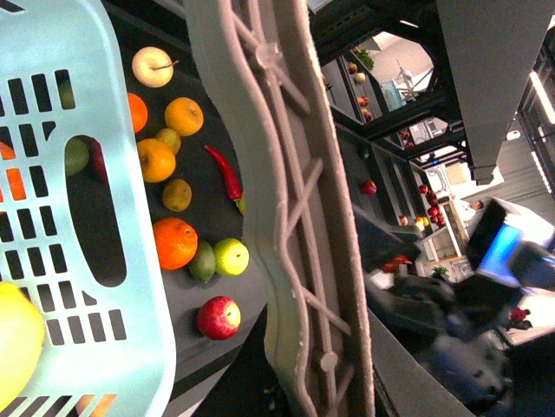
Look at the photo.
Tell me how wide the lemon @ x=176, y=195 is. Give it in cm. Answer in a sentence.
The lemon @ x=176, y=195 is approximately 5.2 centimeters in width.
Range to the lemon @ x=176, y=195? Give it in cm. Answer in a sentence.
The distance between the camera and the lemon @ x=176, y=195 comes out to 64.0 centimeters.
